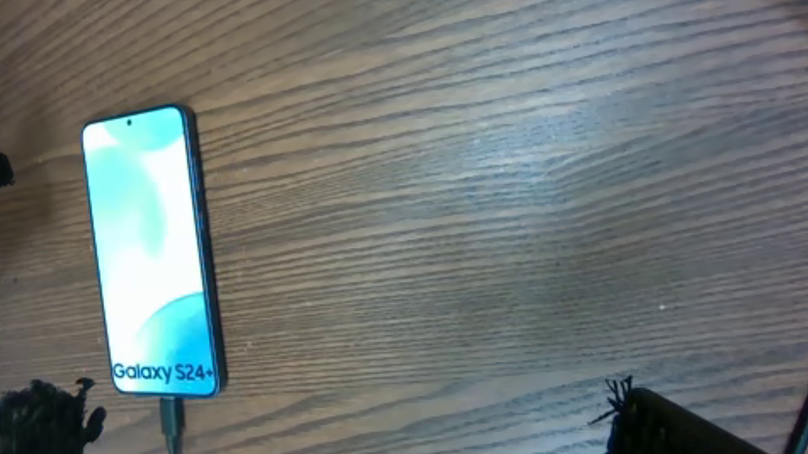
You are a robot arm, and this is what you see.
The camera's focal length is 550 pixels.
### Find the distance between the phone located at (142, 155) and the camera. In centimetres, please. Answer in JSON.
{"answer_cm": 29.8}

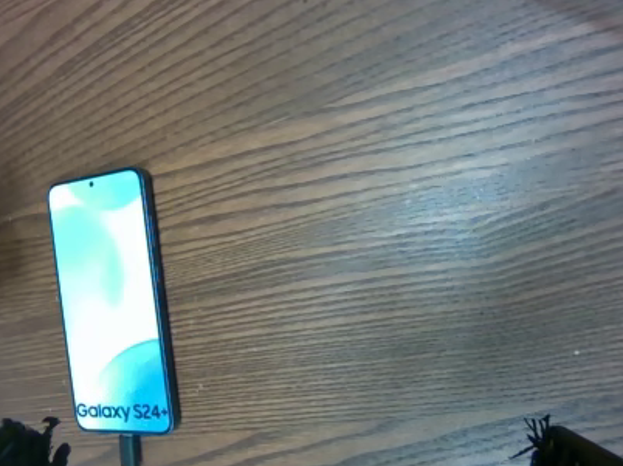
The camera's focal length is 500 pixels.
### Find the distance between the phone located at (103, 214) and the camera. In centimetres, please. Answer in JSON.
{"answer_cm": 29.8}

